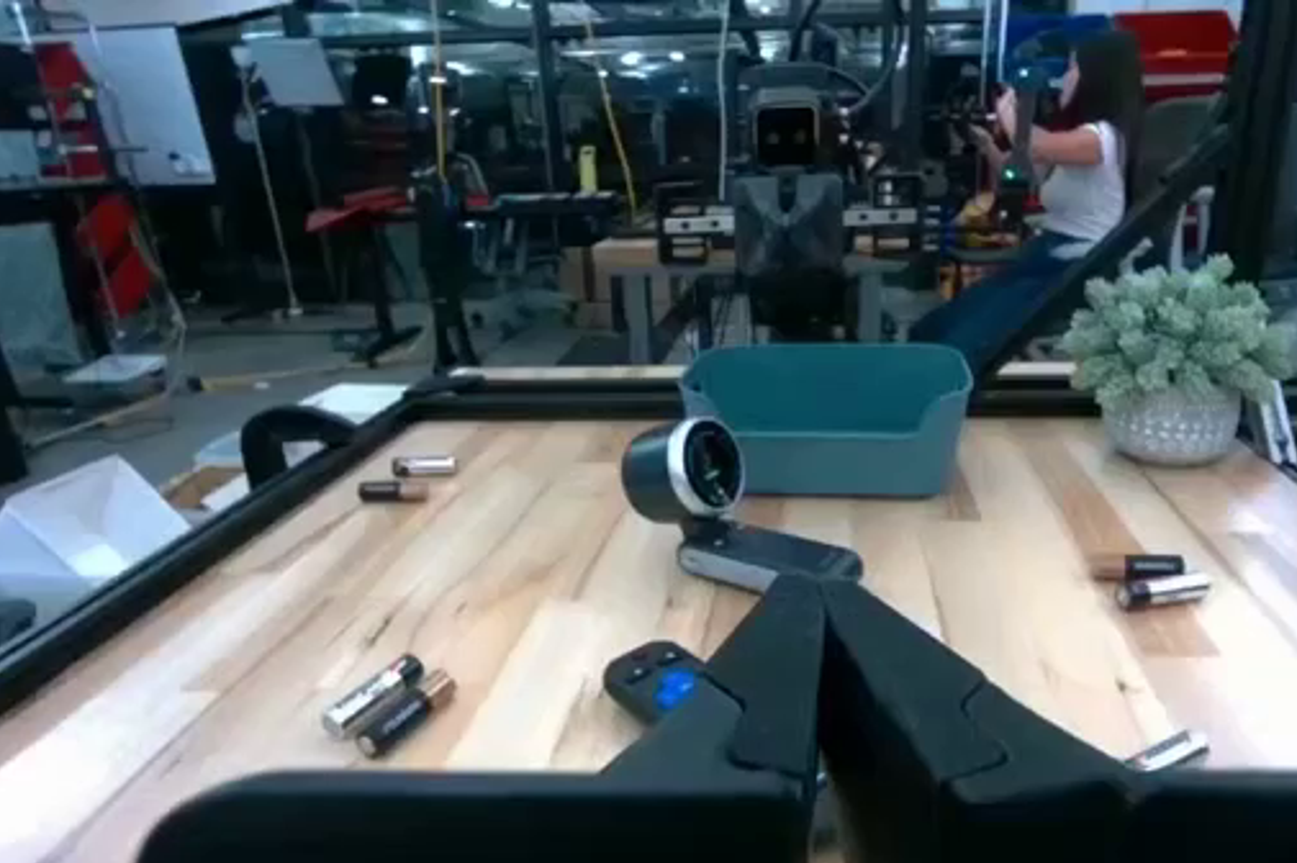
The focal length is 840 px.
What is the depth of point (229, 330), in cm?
474.0
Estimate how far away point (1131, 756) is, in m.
0.339
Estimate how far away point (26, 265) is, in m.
3.552
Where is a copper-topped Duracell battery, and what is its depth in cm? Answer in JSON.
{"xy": [394, 679], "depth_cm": 38.6}
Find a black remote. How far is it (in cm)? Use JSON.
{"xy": [651, 679], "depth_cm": 36.6}
